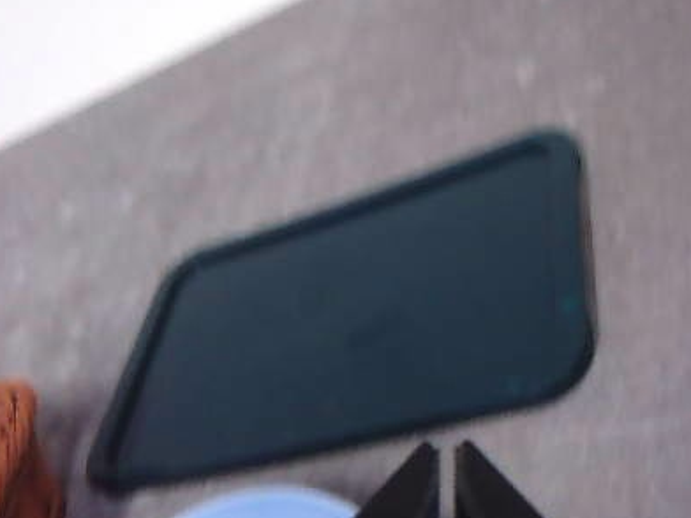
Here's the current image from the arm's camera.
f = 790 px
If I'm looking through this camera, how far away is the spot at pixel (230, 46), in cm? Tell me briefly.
Roughly 75.3 centimetres.
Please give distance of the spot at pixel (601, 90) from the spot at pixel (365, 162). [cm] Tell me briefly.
The distance is about 14.7 centimetres.
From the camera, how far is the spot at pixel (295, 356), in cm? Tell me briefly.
About 39.0 centimetres from the camera.
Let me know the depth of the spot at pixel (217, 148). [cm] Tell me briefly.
Estimated at 61.6 centimetres.
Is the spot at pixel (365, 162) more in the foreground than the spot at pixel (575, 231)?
No
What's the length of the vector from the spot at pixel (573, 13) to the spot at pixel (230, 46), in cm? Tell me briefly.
Around 37.7 centimetres.
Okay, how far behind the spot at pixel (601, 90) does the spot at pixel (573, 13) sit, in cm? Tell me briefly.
About 6.2 centimetres further away.
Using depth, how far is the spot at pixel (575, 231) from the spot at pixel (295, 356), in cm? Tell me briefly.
About 14.7 centimetres.
